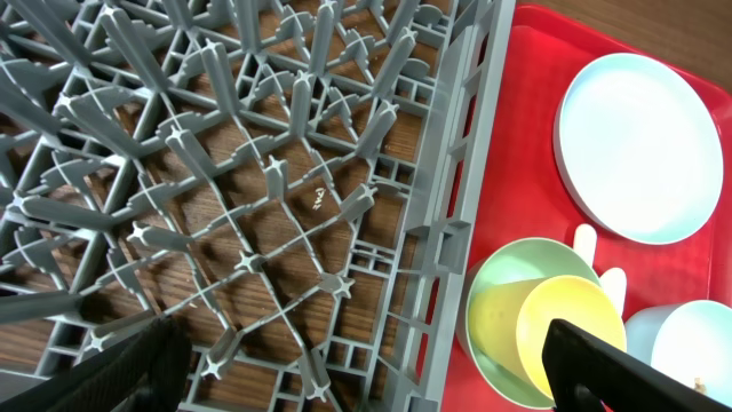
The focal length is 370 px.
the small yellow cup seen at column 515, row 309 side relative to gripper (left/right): Right.
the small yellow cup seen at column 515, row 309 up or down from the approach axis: Down.
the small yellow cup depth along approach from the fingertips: 10.4 cm.
